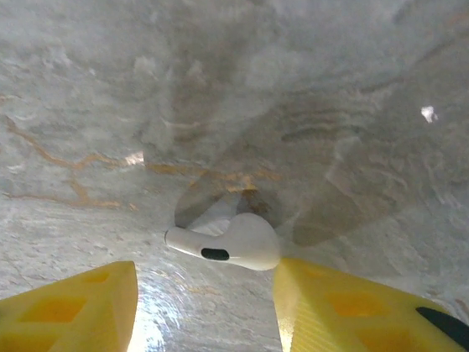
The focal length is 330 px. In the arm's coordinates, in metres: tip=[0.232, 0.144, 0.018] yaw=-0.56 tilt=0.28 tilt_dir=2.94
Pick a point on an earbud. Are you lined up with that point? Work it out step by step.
Earbud: at (247, 244)
Going straight down, the gripper lands at: (208, 265)
Error right in the picture ~ 0.012 m
Error up in the picture ~ 0.013 m
Picture right, in the arm's axes = (cos(yaw), sin(yaw)) = (cos(-0.56), sin(-0.56)) = (0.847, -0.531)
Picture up, in the arm's axes = (-sin(yaw), cos(yaw)) = (0.531, 0.847)
Move = error right * picture right + error up * picture up = 0.012 * (0.847, -0.531) + 0.013 * (0.531, 0.847) = (0.017, 0.005) m
Goal = tip + move = (0.232, 0.144) + (0.017, 0.005) = (0.249, 0.149) m
Distance to move = sqrt(0.017**2 + 0.005**2) = 0.018 m
Lined up (within 0.02 m)? 0.018 < 0.02, so yes
